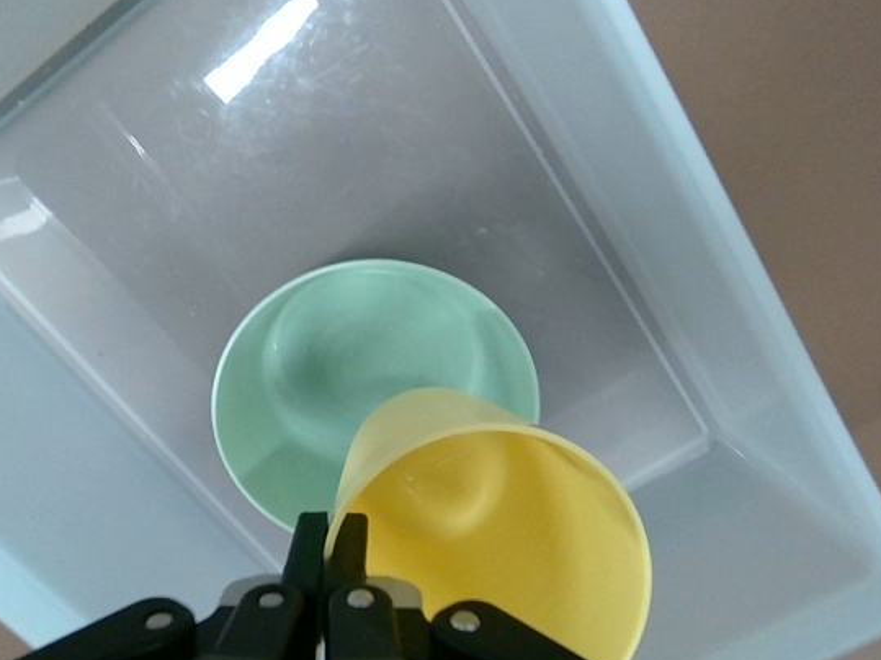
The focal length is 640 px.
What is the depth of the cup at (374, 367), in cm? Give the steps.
Real size ~ 11.7 cm
Endpoints: (217, 438), (500, 311)
Size in the image = sqrt((500 - 217)**2 + (438 - 311)**2) = 310 px
Distance from the camera = focal length * real size / size in the image = 640 * 11.7 / 310 = 24.2 cm
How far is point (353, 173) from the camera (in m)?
0.248
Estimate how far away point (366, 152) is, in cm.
24.5
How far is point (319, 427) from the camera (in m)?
0.279
